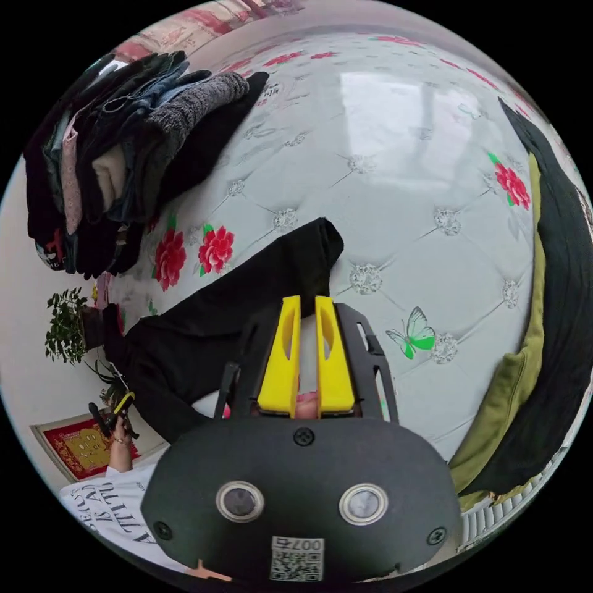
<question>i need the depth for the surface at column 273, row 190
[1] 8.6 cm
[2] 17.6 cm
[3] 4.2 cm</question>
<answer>[2]</answer>
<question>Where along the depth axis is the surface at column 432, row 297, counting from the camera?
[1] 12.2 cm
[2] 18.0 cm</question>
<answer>[1]</answer>
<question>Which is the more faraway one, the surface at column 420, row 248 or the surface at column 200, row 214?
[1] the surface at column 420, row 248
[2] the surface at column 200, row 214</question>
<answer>[2]</answer>
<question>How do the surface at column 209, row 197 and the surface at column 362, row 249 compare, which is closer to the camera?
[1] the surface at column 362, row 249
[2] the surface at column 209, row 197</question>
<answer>[1]</answer>
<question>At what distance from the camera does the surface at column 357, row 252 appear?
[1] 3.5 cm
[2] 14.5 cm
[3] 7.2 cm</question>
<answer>[2]</answer>
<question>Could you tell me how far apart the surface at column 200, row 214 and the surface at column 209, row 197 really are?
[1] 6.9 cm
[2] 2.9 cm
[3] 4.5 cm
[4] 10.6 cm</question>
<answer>[2]</answer>
